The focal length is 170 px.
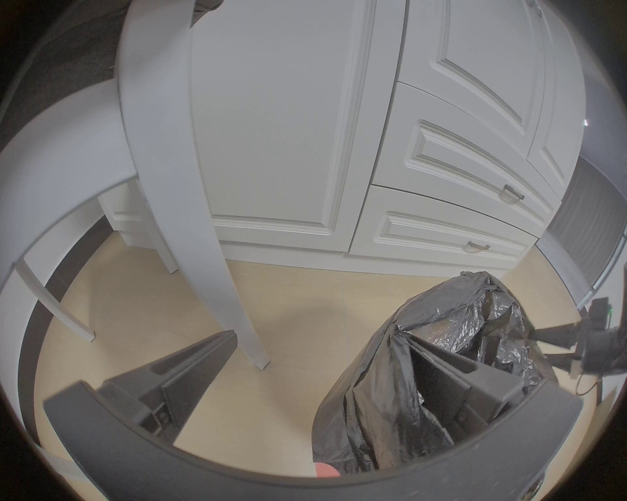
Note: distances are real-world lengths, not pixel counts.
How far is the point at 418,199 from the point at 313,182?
0.22 m

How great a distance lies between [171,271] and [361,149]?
56.0 cm

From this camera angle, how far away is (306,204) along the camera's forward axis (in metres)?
0.33

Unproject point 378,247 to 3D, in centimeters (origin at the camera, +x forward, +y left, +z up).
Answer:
(40.1, -16.2, 0.8)

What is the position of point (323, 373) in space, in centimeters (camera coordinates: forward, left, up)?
(28.3, -2.1, -23.9)

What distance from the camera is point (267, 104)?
8.08 inches

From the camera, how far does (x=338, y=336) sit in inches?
13.55

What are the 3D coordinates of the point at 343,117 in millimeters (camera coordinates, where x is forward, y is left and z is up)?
(218, -48, 208)

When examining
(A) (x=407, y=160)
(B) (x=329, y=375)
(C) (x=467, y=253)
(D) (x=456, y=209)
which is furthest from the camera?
(C) (x=467, y=253)

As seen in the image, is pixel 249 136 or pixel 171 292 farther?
pixel 171 292

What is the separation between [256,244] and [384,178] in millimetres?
325

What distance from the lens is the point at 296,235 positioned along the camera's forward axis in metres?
0.38

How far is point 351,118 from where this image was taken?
21.8cm

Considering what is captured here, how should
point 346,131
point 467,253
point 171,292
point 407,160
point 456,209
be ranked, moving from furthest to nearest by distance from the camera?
point 467,253 > point 171,292 > point 456,209 > point 407,160 > point 346,131

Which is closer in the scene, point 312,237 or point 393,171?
point 393,171

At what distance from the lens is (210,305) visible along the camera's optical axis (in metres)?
0.10

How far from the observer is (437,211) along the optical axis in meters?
0.32

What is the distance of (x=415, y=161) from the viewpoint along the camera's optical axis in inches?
10.06

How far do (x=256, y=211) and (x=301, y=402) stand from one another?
38.5cm

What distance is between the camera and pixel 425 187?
11.31 inches

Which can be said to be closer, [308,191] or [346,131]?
[346,131]

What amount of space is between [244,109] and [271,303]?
393mm

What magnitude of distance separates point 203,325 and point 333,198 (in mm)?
392
